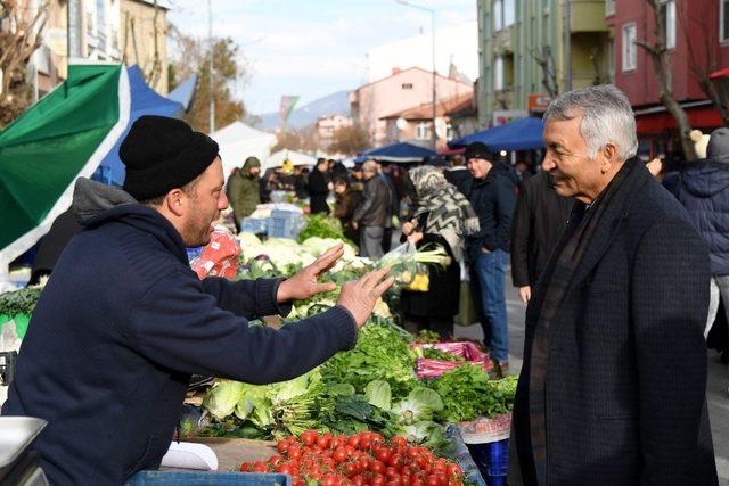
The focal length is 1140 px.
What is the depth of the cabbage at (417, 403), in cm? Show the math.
Edge pixels: (398, 422), (437, 392)
Actual span ≈ 26.6 cm
Span in pixels = √((437 − 398)² + (422 − 392)²) = 49 px
Depth = focal length × actual span / span in pixels = 1140 × 26.6 / 49 = 618.9 cm
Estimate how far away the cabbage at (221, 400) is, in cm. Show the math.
Edge pixels: (237, 381), (217, 419)
Actual span ≈ 21.6 cm
Span in pixels = √((237 − 217)² + (419 − 381)²) = 43 px
Depth = focal length × actual span / span in pixels = 1140 × 21.6 / 43 = 572.7 cm
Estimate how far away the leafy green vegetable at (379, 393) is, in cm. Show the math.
Edge pixels: (381, 380), (381, 409)
Actual span ≈ 16.1 cm
Span in pixels = 409 − 380 = 29 px
Depth = focal length × actual span / span in pixels = 1140 × 16.1 / 29 = 632.9 cm
